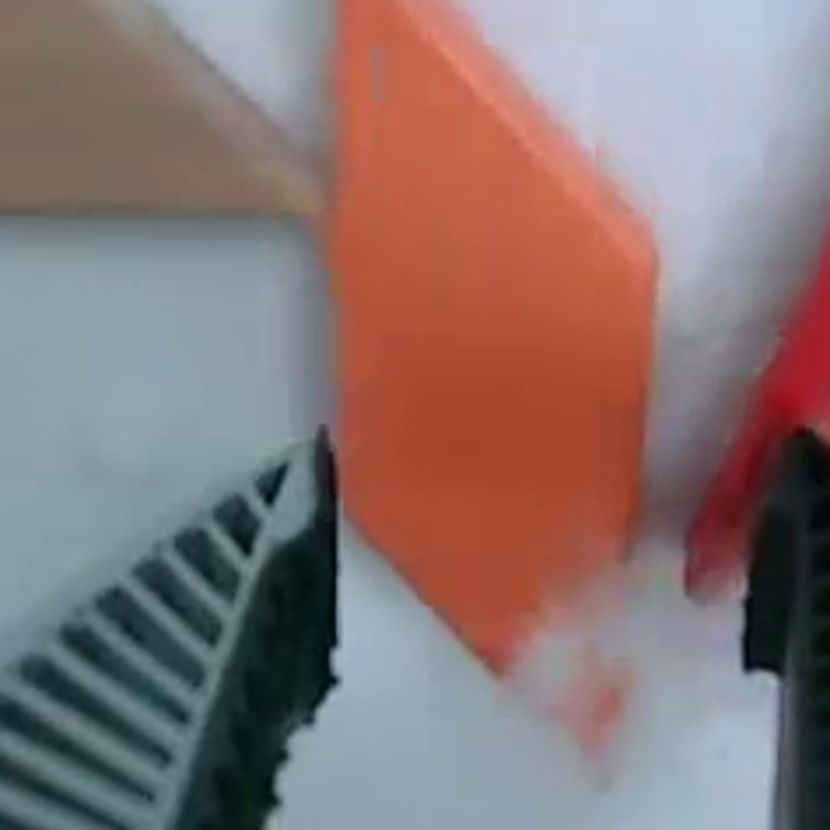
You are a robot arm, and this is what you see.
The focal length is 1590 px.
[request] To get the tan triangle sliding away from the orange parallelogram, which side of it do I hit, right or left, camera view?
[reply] right
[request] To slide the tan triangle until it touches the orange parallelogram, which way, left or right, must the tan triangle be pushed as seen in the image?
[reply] right
